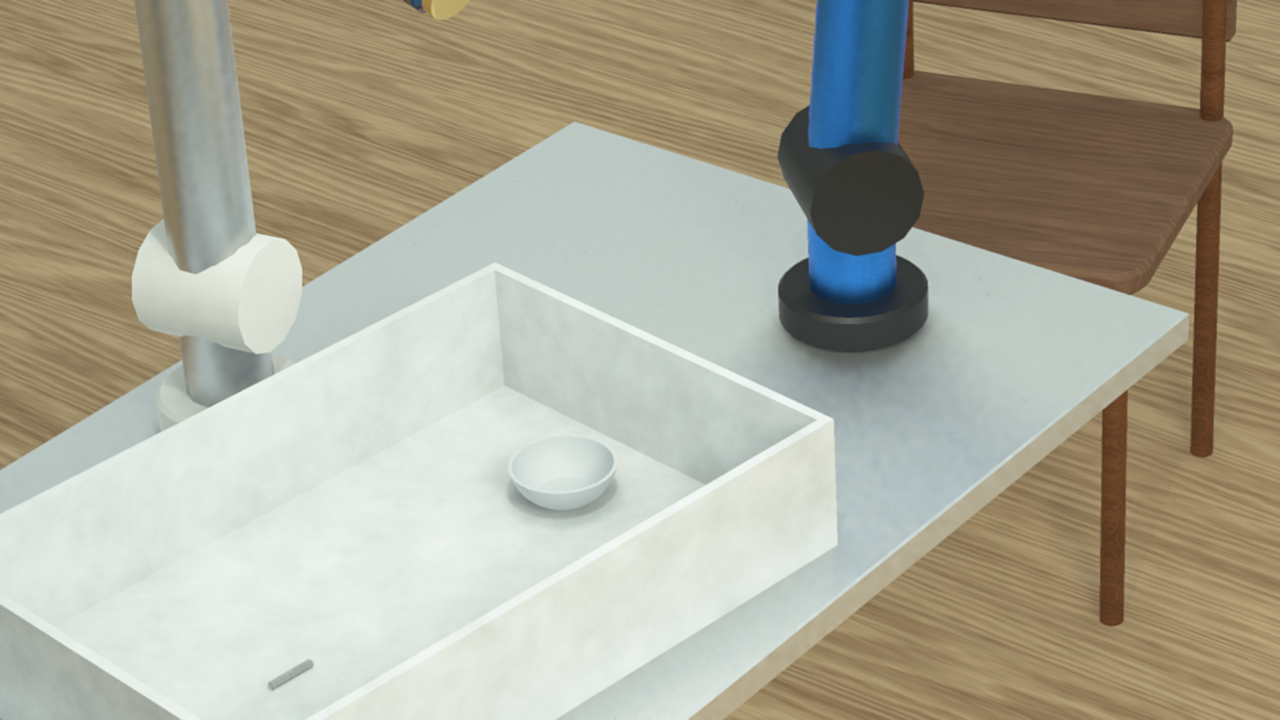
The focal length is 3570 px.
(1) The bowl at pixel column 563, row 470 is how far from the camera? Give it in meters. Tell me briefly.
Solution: 3.00 m from the camera.
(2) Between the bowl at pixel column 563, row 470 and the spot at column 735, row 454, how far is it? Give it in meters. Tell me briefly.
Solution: The distance is about 0.16 m.
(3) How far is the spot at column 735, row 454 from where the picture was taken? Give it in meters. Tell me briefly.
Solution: 2.94 m from the camera.
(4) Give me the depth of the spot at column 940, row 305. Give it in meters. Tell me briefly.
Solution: The camera is 3.23 m from the spot at column 940, row 305.
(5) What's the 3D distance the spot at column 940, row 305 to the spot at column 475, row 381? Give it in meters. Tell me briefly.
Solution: About 0.44 m.
